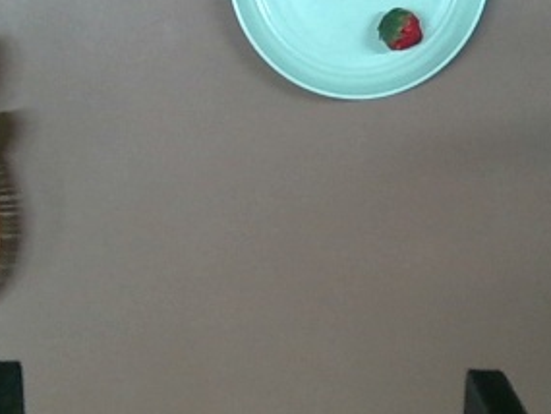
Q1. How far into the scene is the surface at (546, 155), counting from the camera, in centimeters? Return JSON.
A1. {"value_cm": 61.2}

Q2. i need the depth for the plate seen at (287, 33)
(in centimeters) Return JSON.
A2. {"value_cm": 58.6}

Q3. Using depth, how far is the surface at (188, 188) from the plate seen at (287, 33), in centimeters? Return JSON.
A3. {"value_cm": 15.5}

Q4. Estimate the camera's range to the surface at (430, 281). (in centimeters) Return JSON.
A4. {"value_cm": 65.0}

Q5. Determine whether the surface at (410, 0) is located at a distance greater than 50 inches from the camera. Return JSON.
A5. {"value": false}

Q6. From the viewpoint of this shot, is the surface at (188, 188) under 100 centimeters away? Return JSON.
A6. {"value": true}

